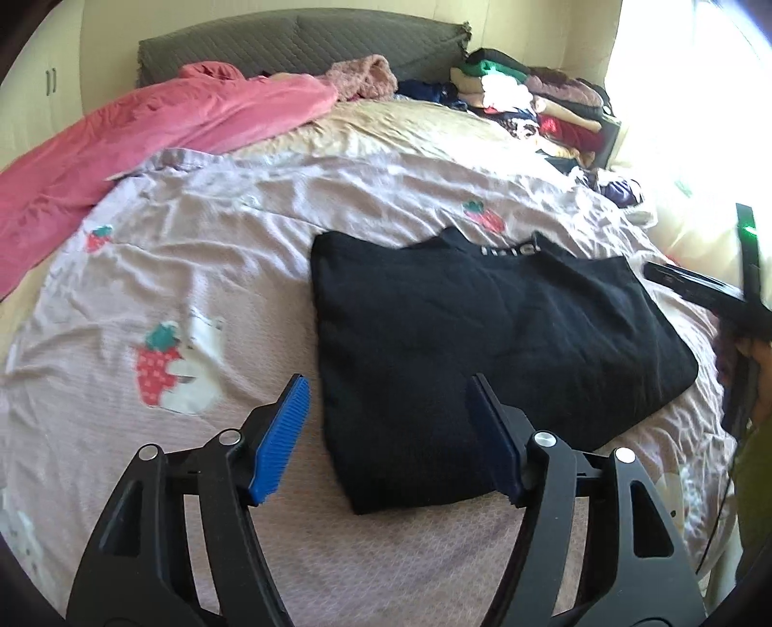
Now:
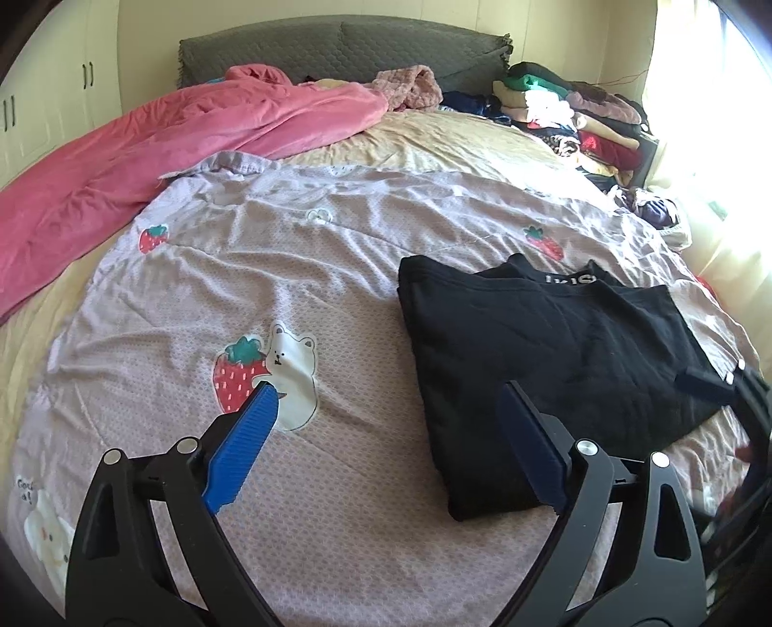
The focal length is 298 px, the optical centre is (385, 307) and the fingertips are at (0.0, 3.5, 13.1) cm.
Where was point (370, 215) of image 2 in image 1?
[294, 197]
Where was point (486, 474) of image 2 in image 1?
[389, 462]
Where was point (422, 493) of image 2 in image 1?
[320, 481]
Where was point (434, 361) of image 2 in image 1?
[333, 338]
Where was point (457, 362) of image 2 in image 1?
[360, 338]
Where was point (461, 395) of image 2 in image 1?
[359, 373]
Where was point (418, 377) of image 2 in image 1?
[318, 356]
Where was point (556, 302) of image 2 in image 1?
[490, 273]
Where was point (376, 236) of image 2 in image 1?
[297, 217]
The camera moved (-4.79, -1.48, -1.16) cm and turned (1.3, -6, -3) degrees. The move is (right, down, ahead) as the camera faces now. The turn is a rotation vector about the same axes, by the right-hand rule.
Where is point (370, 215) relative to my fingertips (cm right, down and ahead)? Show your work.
Same point in image 1: (294, 197)
Lens distortion: too large to triangulate
Estimated depth ≈ 35.0 cm
Right of the camera ≈ -1.9 cm
Down from the camera ≈ -11.2 cm
From the fingertips = (right, down, depth) − fingertips = (-1.9, -11.2, 35.0) − (0.0, 3.5, 13.1) = (-1.9, -14.7, 21.9) cm
Between the fingers? no
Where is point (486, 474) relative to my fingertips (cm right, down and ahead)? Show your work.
Same point in image 1: (389, 462)
Lens distortion: too large to triangulate
Estimated depth ≈ 15.0 cm
Right of the camera ≈ 6.0 cm
Down from the camera ≈ 10.0 cm
From the fingertips = (right, down, depth) − fingertips = (6.0, 10.0, 15.0) − (0.0, 3.5, 13.1) = (6.0, 6.5, 1.9) cm
Between the fingers? no
